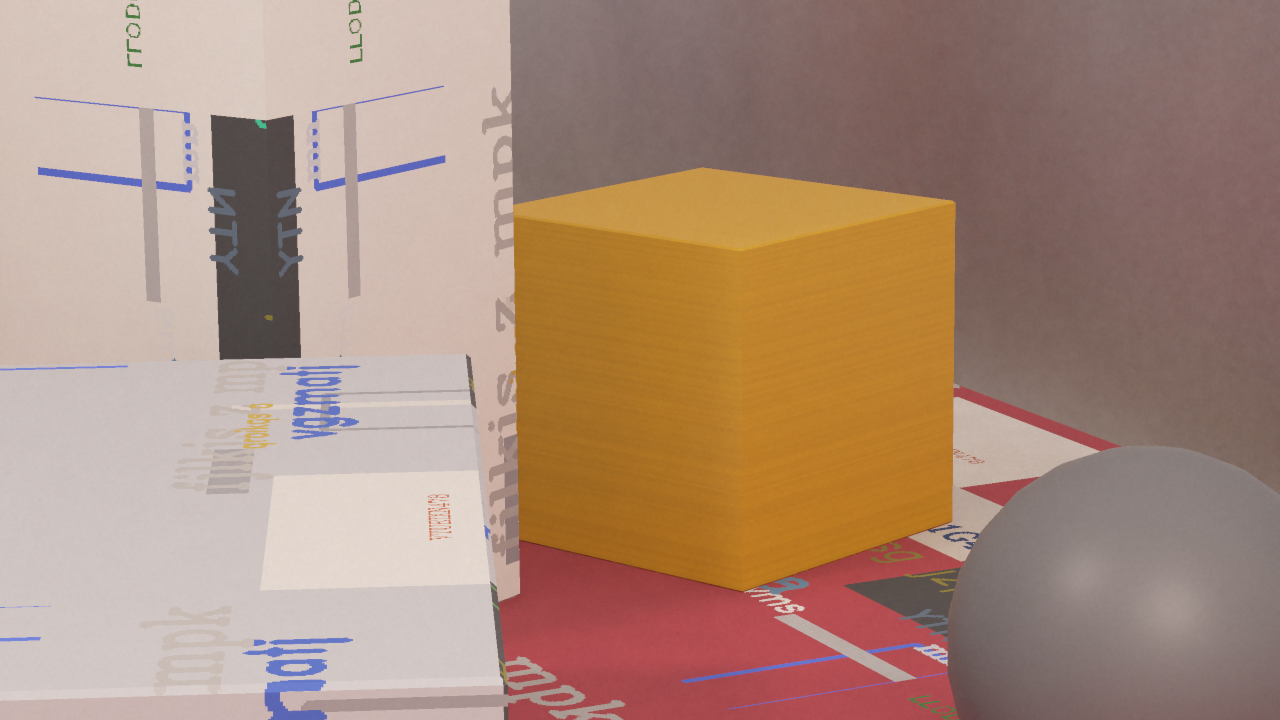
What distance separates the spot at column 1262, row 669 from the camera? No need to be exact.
481 millimetres

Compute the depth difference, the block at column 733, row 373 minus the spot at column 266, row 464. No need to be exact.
144 millimetres

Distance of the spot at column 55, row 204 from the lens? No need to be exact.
594 millimetres

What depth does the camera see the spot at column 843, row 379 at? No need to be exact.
651 millimetres

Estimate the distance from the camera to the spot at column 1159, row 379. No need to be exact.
824 millimetres

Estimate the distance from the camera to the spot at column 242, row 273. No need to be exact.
573 millimetres

